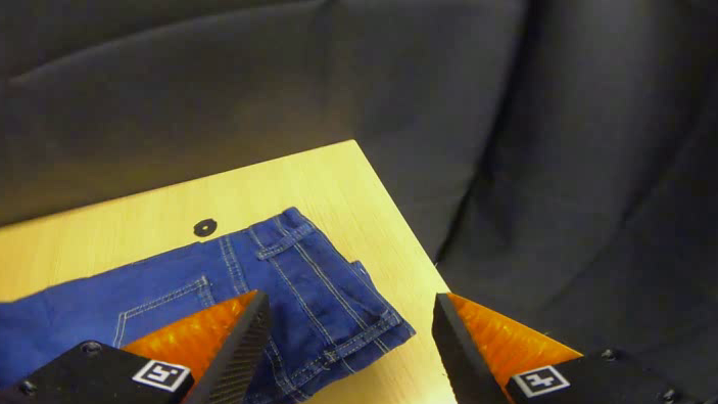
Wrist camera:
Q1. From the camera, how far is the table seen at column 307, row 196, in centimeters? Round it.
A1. 33

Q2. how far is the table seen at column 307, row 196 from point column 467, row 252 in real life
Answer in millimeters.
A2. 379

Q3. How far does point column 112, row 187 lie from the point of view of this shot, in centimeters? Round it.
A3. 31

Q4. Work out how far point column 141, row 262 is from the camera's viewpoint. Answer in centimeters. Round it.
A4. 25

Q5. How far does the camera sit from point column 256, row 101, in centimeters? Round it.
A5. 30

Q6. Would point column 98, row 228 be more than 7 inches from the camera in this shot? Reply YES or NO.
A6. YES

